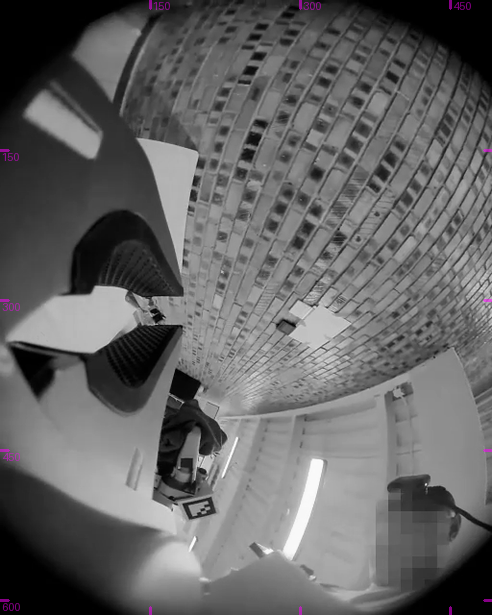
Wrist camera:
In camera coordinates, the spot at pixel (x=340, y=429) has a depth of 139.7 centimeters.
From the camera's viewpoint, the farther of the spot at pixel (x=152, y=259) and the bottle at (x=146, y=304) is the bottle at (x=146, y=304).
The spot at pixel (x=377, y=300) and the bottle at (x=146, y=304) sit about 95.1 centimeters from each other.
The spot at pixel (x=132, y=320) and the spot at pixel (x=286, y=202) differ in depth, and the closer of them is the spot at pixel (x=286, y=202).
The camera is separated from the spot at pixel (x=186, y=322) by 115.8 centimeters.
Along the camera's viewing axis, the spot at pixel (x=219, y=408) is 360.3 centimeters out.
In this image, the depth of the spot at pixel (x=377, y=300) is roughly 54.3 centimeters.
